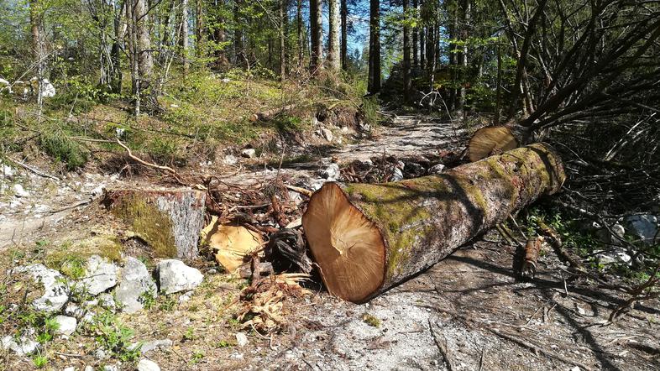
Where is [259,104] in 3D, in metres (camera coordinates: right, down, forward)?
(-1.68, -1.94, 9.67)

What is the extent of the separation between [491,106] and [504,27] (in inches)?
200

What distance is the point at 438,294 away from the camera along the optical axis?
11.1ft

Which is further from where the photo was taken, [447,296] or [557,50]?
[557,50]

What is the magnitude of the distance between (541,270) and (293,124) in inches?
232

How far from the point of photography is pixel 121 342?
2.39 meters

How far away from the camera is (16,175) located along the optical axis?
510 cm

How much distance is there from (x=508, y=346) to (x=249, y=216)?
103 inches

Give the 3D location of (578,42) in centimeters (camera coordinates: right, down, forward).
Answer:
(359, -207, 582)

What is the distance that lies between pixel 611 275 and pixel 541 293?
3.24ft

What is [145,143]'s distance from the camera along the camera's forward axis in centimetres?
643

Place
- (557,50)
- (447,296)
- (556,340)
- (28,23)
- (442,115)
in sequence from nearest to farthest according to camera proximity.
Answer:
(556,340) → (447,296) → (557,50) → (28,23) → (442,115)

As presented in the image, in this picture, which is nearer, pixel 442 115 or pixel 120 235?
pixel 120 235

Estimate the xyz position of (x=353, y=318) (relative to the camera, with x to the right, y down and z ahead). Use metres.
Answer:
(0.17, 0.97, 2.95)

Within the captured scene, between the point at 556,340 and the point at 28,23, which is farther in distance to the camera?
the point at 28,23

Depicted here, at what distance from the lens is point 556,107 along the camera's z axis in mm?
6359

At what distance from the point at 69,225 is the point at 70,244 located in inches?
24.7

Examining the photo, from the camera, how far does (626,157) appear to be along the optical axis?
240 inches

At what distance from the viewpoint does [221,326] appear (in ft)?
9.09

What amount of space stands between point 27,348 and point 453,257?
354cm

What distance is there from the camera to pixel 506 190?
4.46 m

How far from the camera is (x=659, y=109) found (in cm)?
532

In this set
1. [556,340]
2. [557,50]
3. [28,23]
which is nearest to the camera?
[556,340]
